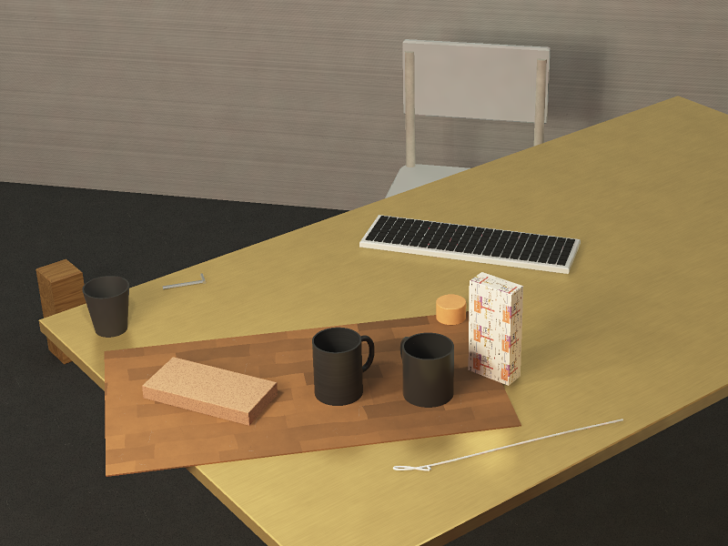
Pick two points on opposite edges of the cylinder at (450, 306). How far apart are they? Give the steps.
Real span ≈ 5.7 cm
Endpoints: (450, 295), (450, 324)
Apparent span = 324 - 295 = 29 px
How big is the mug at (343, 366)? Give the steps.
Real span ≈ 13.3 cm
Endpoints: (343, 328), (343, 405)
Apparent span = 405 - 328 = 77 px
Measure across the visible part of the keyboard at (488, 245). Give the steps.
Real span ≈ 43.2 cm
Endpoints: (367, 231), (574, 256)
Apparent span = √((574 - 367)² + (256 - 231)²) = 209 px
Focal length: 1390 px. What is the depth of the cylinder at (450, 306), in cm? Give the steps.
Distance from the camera = focal length × real span / apparent span = 1390 × 5.7 / 29 = 273.2 cm
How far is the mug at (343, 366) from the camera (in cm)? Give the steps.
Distance from the camera = focal length × real span / apparent span = 1390 × 13.3 / 77 = 240.1 cm
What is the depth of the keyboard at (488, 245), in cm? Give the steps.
Distance from the camera = focal length × real span / apparent span = 1390 × 43.2 / 209 = 287.3 cm
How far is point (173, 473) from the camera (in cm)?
362.3
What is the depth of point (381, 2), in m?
4.543
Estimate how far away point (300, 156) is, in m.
4.887
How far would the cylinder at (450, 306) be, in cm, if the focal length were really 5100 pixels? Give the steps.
Distance from the camera = focal length × real span / apparent span = 5100 × 5.7 / 29 = 1002.4 cm
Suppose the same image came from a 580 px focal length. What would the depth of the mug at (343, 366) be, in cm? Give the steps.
Distance from the camera = focal length × real span / apparent span = 580 × 13.3 / 77 = 100.2 cm
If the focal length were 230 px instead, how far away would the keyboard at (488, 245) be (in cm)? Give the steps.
Distance from the camera = focal length × real span / apparent span = 230 × 43.2 / 209 = 47.5 cm
